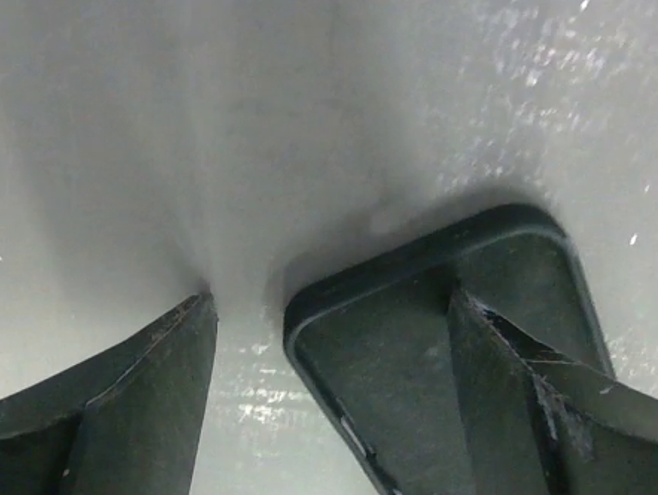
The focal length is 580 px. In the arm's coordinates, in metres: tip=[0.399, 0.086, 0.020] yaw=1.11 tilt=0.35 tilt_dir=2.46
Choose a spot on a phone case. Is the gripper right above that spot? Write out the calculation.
Phone case: at (393, 382)
Spot straight below the gripper: (329, 308)
Offset right in the image ≈ 0.017 m
Offset up in the image ≈ -0.026 m
Image right, in the arm's axes = (cos(yaw), sin(yaw)) = (cos(1.11), sin(1.11)) = (0.445, 0.896)
Image up, in the arm's axes = (-sin(yaw), cos(yaw)) = (-0.896, 0.445)
Move = offset right * image right + offset up * image up = 0.017 * (0.445, 0.896) + (-0.026) * (-0.896, 0.445) = (0.031, 0.004) m
Target = tip + move = (0.399, 0.086) + (0.031, 0.004) = (0.430, 0.090) m
Distance to move = sqrt(0.031^2 + 0.004^2) = 0.031 m
Lined up (within 0.02 m)? 0.031 >= 0.02, so no
